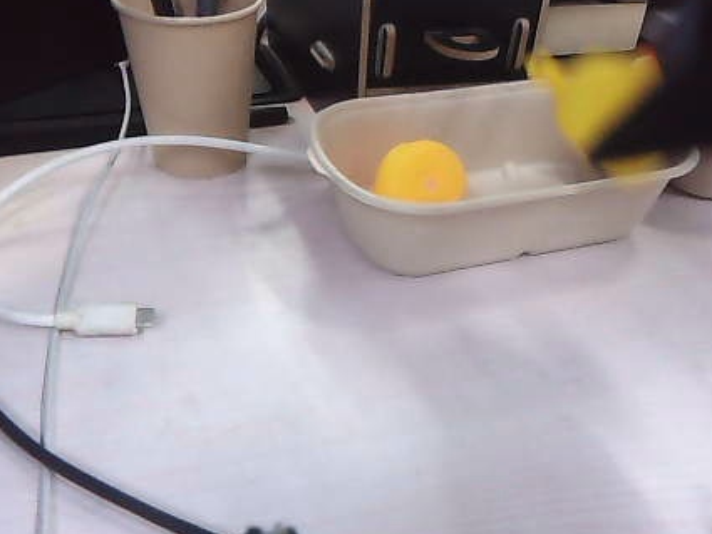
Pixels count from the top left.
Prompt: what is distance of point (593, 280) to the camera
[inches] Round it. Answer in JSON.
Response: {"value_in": 14}

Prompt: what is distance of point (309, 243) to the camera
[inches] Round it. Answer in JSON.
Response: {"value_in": 15}

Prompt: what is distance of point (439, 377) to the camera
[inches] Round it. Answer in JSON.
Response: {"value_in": 12}

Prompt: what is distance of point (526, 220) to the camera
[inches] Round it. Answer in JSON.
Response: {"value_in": 13}

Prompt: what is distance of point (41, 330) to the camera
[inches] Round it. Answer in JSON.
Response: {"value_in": 12}

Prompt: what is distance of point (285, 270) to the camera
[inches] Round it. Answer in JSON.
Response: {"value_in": 14}

